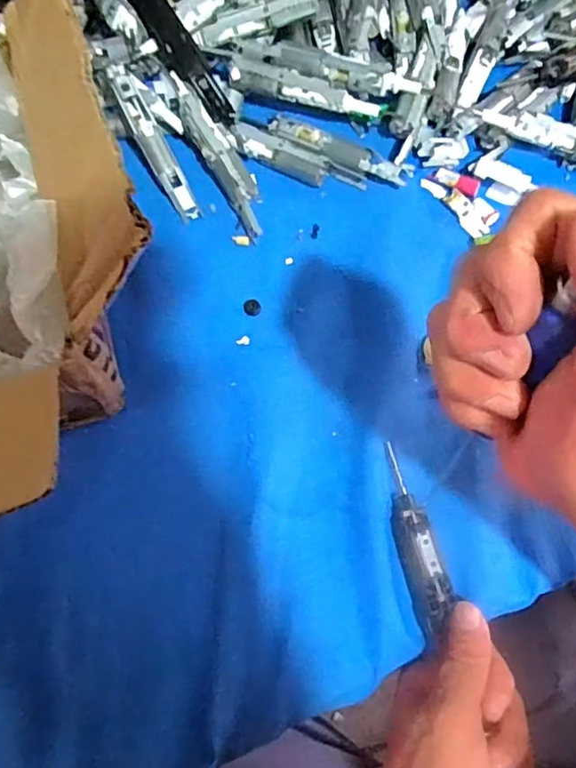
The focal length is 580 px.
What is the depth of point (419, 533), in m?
0.32
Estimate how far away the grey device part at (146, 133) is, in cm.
38.6
